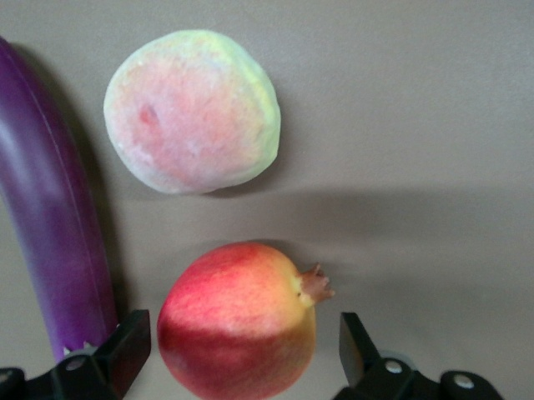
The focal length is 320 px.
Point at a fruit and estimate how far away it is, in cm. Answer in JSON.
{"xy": [236, 321], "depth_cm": 13.3}
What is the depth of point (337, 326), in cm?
20.6
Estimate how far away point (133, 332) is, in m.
0.131
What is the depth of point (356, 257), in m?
0.198
